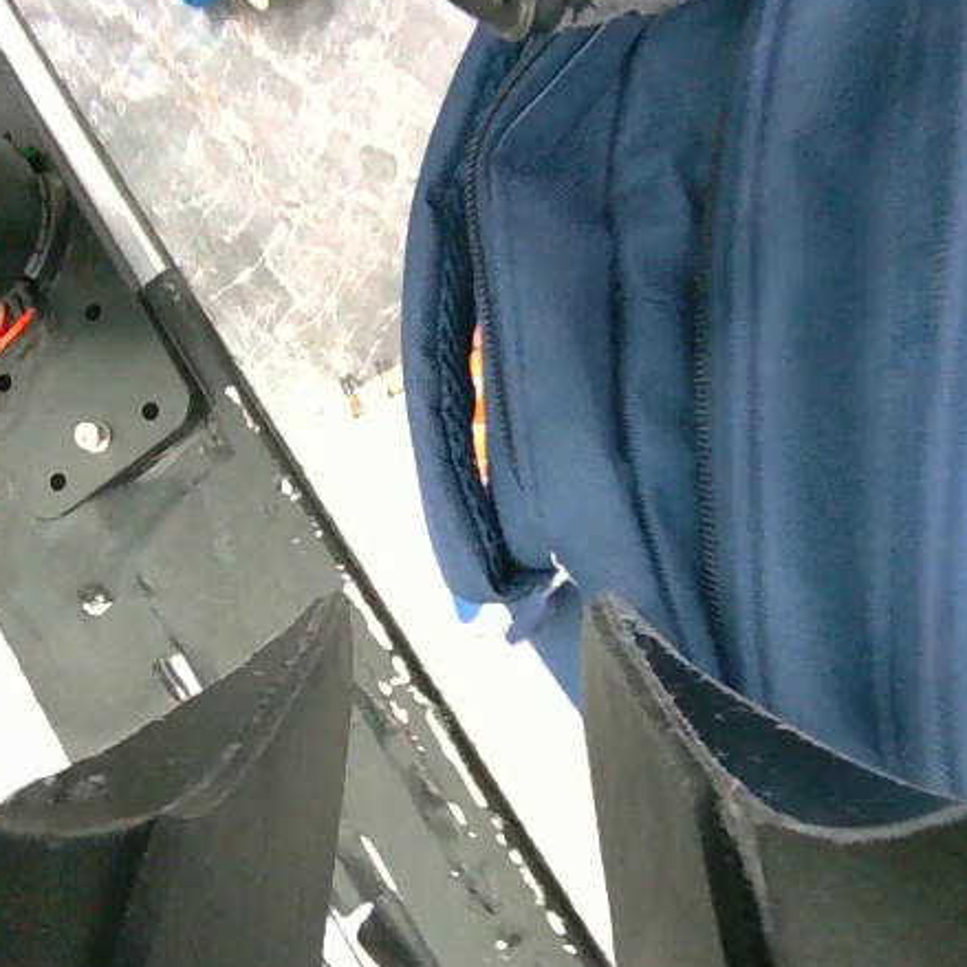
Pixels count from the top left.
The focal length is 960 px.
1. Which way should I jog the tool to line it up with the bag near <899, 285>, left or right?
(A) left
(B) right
(B)
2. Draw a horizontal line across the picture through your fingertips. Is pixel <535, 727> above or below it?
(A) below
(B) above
(A)
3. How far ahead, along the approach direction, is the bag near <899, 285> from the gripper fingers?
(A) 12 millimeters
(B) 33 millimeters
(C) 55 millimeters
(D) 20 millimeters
(C)
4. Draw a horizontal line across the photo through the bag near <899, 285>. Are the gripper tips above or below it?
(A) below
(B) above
(A)
